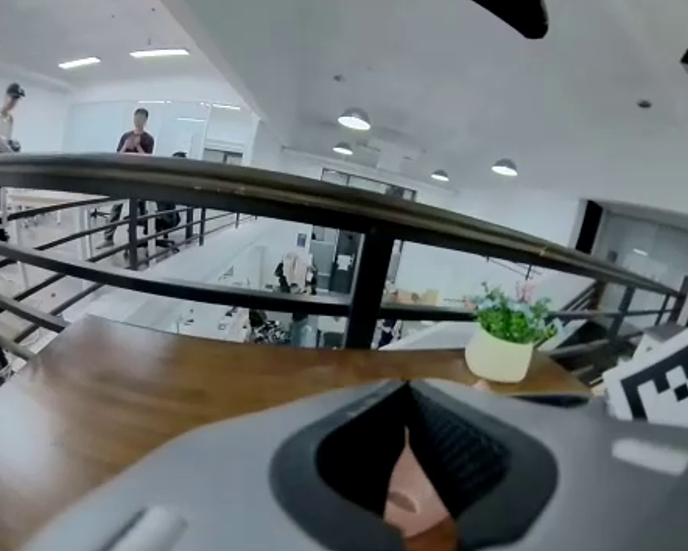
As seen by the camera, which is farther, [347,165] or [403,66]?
[347,165]

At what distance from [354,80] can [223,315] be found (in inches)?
169.73

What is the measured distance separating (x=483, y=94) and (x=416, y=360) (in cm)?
418.0

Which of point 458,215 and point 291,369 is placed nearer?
point 291,369

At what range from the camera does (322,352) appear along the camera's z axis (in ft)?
1.29

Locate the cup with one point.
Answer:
(405, 491)

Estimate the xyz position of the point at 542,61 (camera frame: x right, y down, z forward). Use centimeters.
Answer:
(223.2, -264.9, 151.9)

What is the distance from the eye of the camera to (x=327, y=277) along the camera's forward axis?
7.00 m

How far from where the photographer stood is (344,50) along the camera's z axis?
2.51 m

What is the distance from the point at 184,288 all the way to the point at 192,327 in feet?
9.89

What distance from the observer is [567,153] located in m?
2.82

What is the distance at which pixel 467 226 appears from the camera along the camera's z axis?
409 millimetres

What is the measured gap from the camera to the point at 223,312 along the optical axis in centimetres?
371.3

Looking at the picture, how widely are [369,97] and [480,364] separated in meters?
4.68

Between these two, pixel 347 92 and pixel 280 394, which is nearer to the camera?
pixel 280 394

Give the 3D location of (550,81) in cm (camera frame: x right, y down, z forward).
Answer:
(257.0, -262.4, 173.7)

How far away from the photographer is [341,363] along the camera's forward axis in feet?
1.22

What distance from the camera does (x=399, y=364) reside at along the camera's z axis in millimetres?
380
